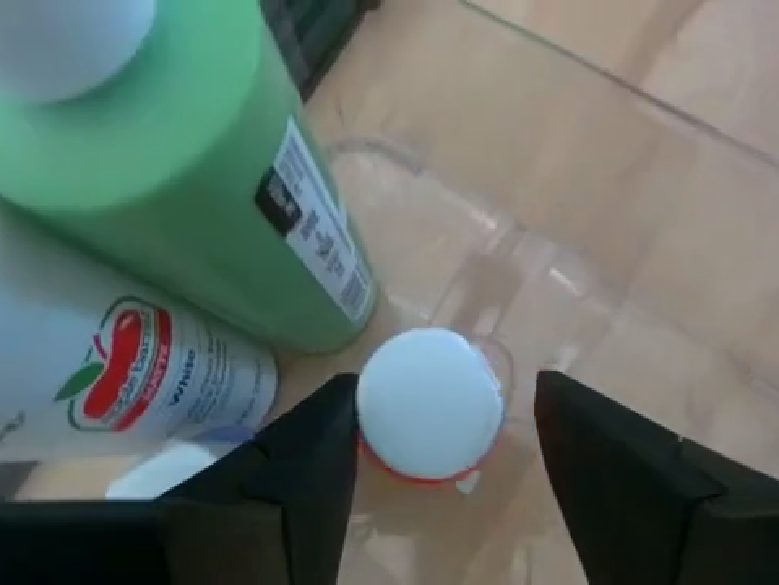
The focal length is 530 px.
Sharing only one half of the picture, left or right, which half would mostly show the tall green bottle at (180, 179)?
left
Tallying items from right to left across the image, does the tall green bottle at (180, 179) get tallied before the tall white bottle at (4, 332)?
yes
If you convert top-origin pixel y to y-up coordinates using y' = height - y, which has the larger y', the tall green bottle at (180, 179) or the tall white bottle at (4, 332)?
the tall green bottle
